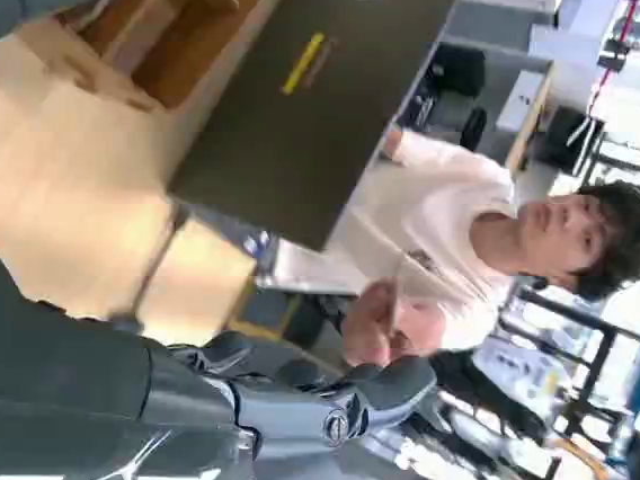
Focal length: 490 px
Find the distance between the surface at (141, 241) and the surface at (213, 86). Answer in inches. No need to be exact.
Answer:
8 inches
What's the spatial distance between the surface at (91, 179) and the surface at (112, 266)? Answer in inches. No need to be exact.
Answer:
4 inches
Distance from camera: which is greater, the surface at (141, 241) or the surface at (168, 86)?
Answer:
The surface at (141, 241)
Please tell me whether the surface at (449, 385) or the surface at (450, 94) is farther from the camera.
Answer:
The surface at (450, 94)
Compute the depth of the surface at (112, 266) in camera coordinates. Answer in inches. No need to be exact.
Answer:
21 inches
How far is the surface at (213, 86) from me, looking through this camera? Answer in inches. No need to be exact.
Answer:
22 inches
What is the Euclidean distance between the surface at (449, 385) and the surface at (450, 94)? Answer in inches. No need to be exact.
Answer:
80 inches
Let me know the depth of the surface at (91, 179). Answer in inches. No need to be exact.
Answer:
18 inches
